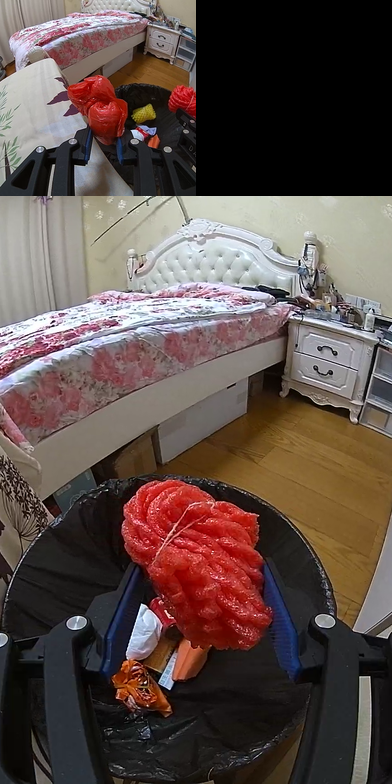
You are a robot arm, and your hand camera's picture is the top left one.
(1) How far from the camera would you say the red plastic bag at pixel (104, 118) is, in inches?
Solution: 3.5 inches.
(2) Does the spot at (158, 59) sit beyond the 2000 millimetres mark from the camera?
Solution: Nope.
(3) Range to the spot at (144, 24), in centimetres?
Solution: 117.0 centimetres.
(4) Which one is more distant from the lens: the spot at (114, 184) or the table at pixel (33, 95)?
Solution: The table at pixel (33, 95).
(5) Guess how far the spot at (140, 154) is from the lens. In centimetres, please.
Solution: 6.1 centimetres.
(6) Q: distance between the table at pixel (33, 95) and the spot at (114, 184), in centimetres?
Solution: 21.5 centimetres.
